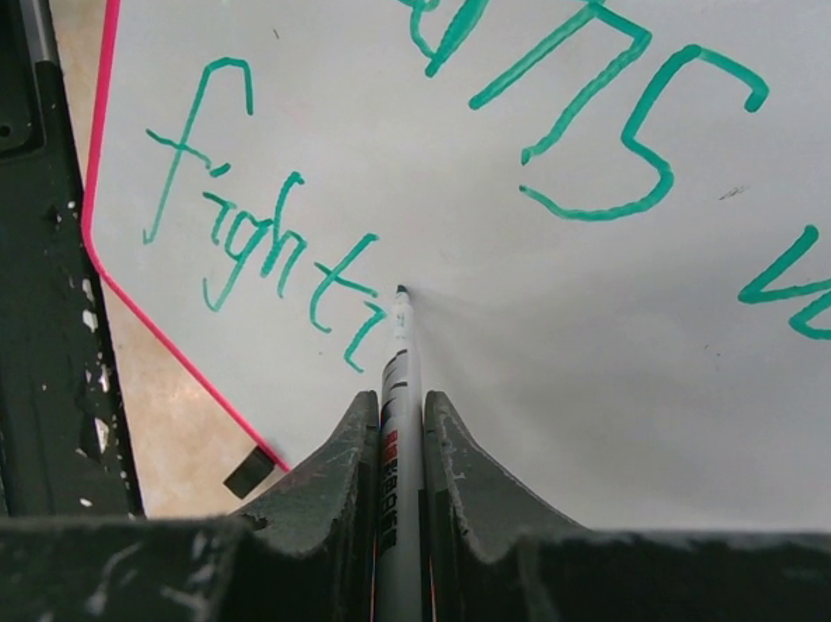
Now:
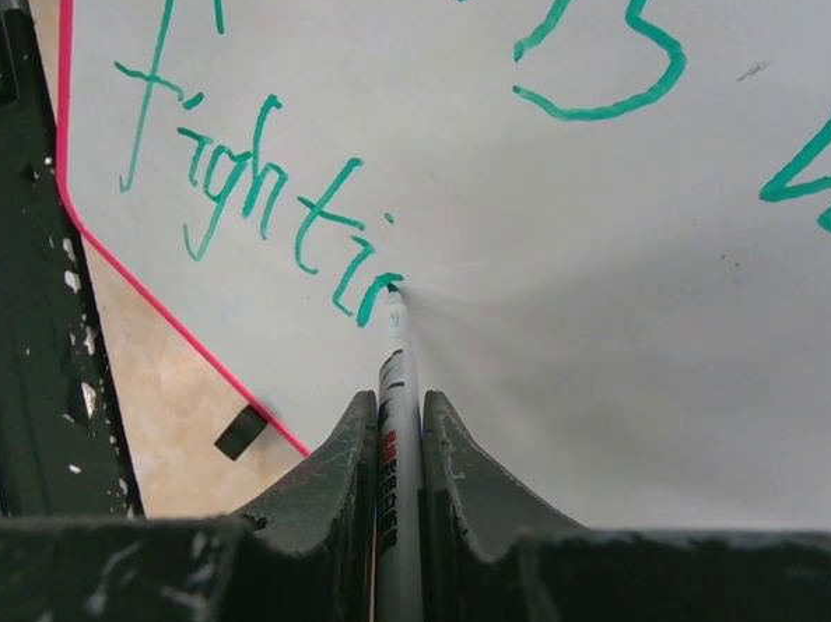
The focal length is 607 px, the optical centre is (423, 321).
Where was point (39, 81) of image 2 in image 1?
[66, 130]
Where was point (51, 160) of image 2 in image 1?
[74, 205]
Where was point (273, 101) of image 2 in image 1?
[296, 177]
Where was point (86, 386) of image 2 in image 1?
[99, 422]
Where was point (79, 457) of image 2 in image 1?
[90, 491]
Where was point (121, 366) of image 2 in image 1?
[133, 404]
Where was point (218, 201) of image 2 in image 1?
[239, 260]
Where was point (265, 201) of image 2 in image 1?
[283, 264]
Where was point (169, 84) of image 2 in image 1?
[198, 153]
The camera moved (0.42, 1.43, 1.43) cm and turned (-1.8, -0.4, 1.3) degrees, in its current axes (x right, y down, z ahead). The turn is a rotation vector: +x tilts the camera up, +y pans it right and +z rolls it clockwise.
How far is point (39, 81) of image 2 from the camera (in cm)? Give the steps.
Match in image 1: (66, 130)
Lens distortion: small
Corrected for the turn = (66, 130) rotated by (1.8, 0.4, -1.3) degrees = (64, 118)
Disparity in y = 118 - 81 = 37 px
Pixels from centre = 118 - 321 = -203 px
Depth = (focal length * move down - pixels from centre * move ahead) / disparity = (607 * 1.43 - (-203) * 1.43) / 37 = (868.01 - (-290.29)) / 37 = 1158.3 / 37 = 31.3 cm
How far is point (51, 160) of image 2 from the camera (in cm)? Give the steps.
Match in image 1: (74, 205)
Lens distortion: small
Corrected for the turn = (74, 205) rotated by (1.8, 0.4, -1.3) degrees = (75, 194)
Disparity in y = 194 - 160 = 34 px
Pixels from centre = 194 - 321 = -127 px
Depth = (focal length * move down - pixels from centre * move ahead) / disparity = (607 * 1.43 - (-127) * 1.43) / 34 = (868.01 - (-181.61)) / 34 = 1049.62 / 34 = 30.9 cm
